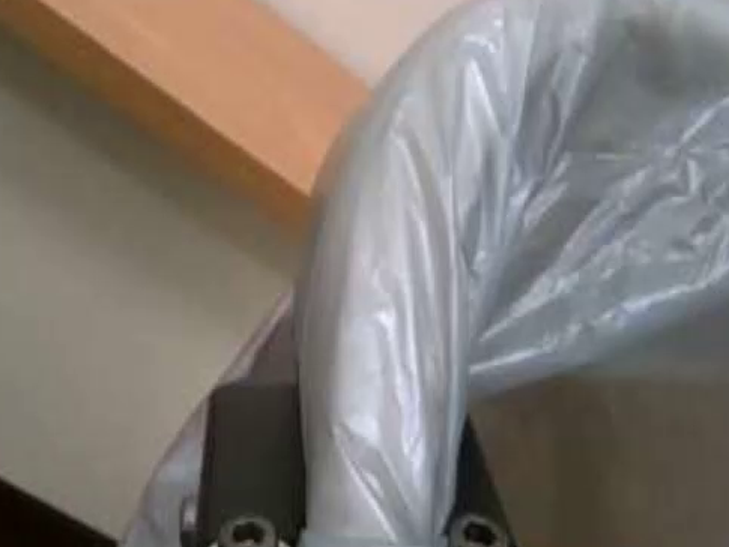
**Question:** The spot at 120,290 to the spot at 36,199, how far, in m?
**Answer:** distance from the spot at 120,290 to the spot at 36,199 is roughly 0.040 m

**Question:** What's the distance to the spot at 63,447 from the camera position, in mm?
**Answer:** In this image, the depth of the spot at 63,447 is roughly 295 mm.

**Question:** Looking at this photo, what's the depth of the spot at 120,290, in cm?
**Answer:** Relative to the camera, the spot at 120,290 sits at a depth of 27.4 cm.

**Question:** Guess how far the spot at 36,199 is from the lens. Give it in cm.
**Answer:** Along the camera's viewing axis, the spot at 36,199 is 25.8 cm out.

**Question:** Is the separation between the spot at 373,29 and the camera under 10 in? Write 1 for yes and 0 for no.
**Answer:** 0

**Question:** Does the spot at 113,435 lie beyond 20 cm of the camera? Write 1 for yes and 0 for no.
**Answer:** 1

